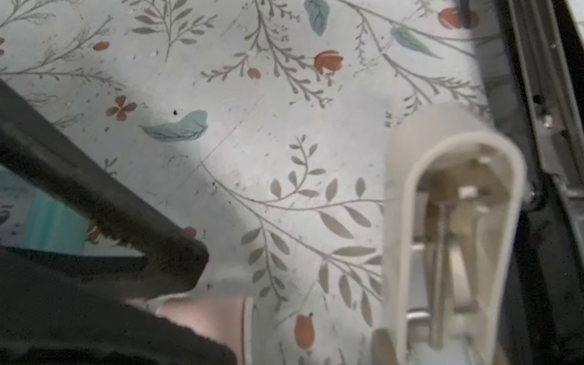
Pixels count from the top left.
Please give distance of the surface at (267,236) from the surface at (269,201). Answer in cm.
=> around 1.3 cm
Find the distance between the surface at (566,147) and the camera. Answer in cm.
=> around 14.0 cm
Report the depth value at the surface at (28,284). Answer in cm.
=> around 6.5 cm
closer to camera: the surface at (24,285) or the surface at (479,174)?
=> the surface at (24,285)
